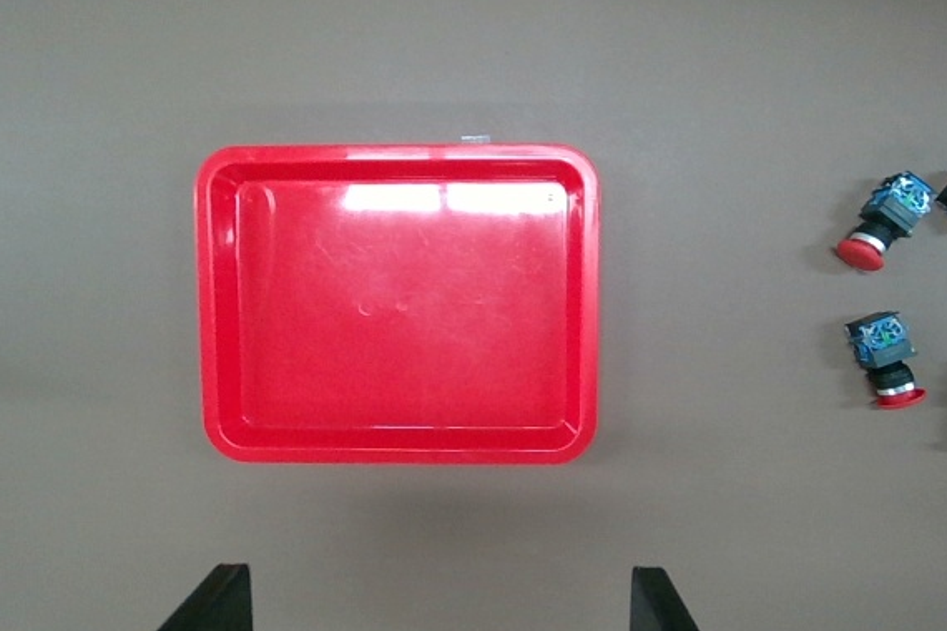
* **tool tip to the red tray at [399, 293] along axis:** 15.8 inches.
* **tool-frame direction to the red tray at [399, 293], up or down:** Up.
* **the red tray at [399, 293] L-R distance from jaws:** Left: 2.5 inches.
